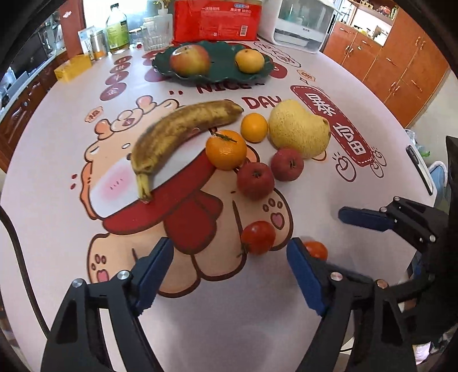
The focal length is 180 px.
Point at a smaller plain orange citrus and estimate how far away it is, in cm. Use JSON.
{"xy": [254, 127], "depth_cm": 18.0}
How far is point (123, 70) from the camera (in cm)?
27.5
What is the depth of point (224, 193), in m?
0.167
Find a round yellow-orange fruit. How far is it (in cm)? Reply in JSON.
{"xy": [249, 61], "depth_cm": 24.2}
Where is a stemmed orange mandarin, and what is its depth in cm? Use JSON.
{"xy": [226, 149], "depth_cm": 15.3}
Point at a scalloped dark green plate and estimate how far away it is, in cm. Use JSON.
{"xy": [220, 73], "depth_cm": 26.4}
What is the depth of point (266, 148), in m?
0.199
